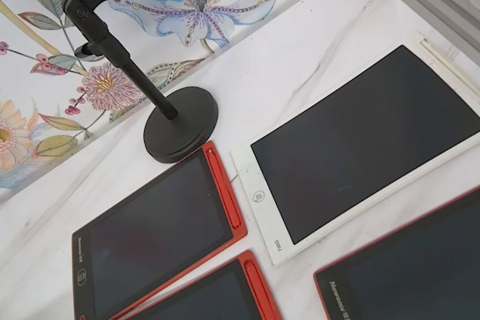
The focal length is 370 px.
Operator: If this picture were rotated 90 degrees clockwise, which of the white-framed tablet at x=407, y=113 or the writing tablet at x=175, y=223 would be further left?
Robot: The writing tablet
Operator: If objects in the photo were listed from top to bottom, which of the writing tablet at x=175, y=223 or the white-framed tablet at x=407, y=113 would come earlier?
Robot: The white-framed tablet
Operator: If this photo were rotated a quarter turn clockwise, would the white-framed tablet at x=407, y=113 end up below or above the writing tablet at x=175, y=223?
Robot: Below
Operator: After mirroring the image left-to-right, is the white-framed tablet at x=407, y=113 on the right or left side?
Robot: Left
